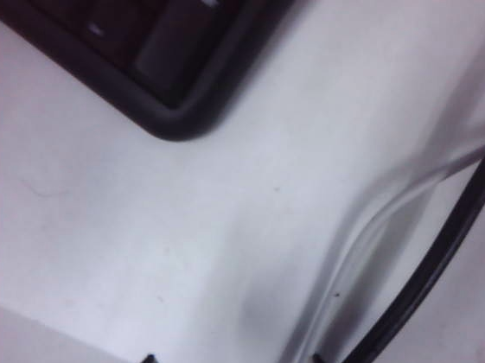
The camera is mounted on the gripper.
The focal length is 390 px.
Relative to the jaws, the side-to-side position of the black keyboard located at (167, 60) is 2.3 centimetres left.
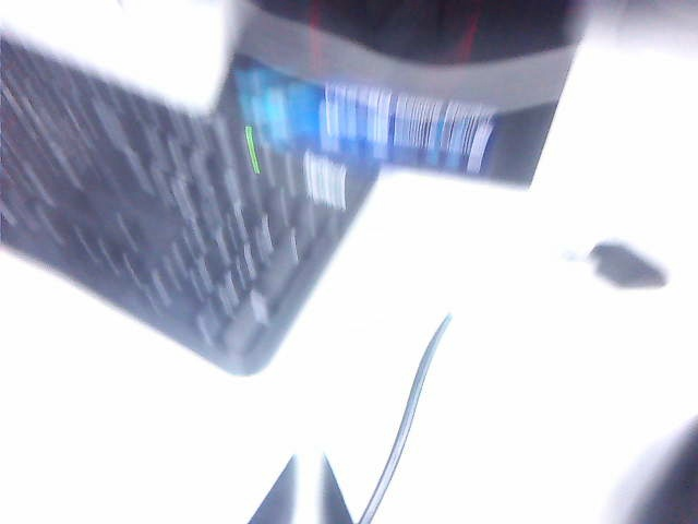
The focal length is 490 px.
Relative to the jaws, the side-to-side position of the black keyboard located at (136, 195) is 12.7 centimetres left.
